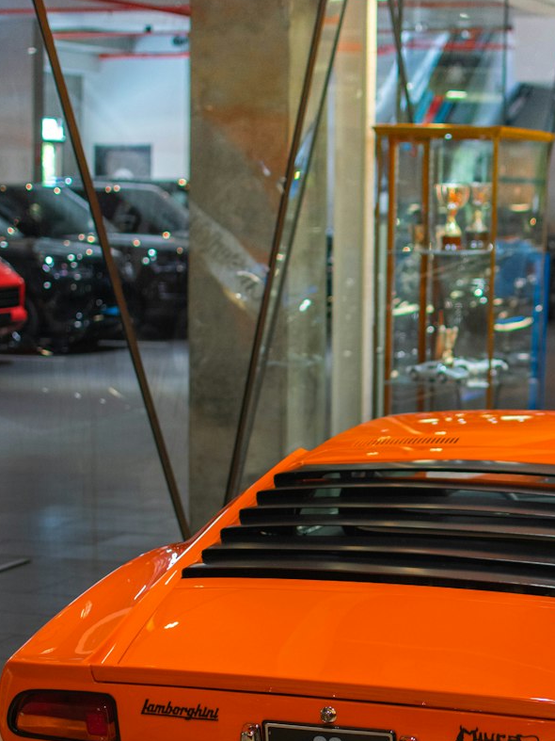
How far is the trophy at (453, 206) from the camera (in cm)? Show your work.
Edges: (452, 184), (452, 251)
True span: about 38.9 cm
Apparent span = 251 - 184 = 67 px
Focal length: about 1530 px
Distance from the camera = focal length * true span / apparent span = 1530 * 38.9 / 67 = 888.3 cm
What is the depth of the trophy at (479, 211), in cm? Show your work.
Edges: (478, 182), (476, 248)
True span: about 38.4 cm
Apparent span = sqrt((478 - 476)^2 + (248 - 182)^2) = 66 px
Distance from the camera = focal length * true span / apparent span = 1530 * 38.4 / 66 = 890.2 cm
